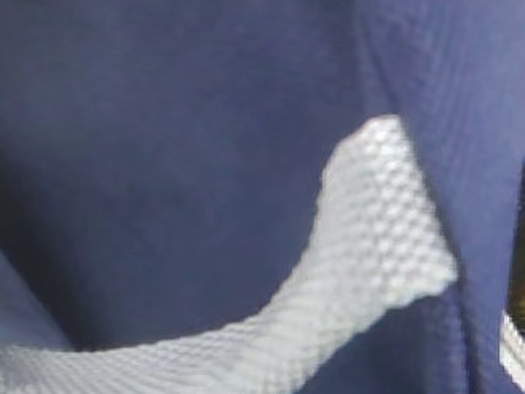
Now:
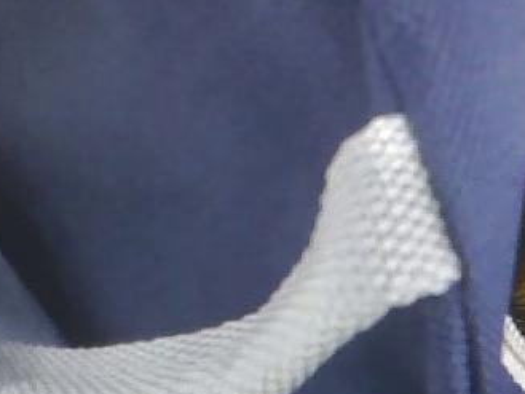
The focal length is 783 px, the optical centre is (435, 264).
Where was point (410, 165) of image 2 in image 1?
[405, 166]
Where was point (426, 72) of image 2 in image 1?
[422, 76]
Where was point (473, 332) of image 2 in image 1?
[470, 332]
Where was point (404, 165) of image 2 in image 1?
[399, 166]
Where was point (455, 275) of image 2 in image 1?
[452, 275]
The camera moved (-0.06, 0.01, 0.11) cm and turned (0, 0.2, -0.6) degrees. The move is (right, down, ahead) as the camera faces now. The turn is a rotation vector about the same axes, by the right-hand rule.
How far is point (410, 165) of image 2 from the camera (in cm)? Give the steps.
Same point in image 1: (405, 166)
Lens distortion: small
With the camera's turn undone = (405, 166) rotated by (0, -0.2, 0.6) degrees = (403, 166)
Shift in x = 403 − 410 = -7 px, too small to triangulate
Estimated depth ≈ 8.6 cm
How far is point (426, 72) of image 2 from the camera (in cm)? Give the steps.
Same point in image 1: (422, 76)
Lens distortion: small
With the camera's turn undone = (422, 76) rotated by (0, -0.2, 0.6) degrees = (421, 76)
Shift in x = 421 − 426 = -5 px, too small to triangulate
Estimated depth ≈ 8.5 cm
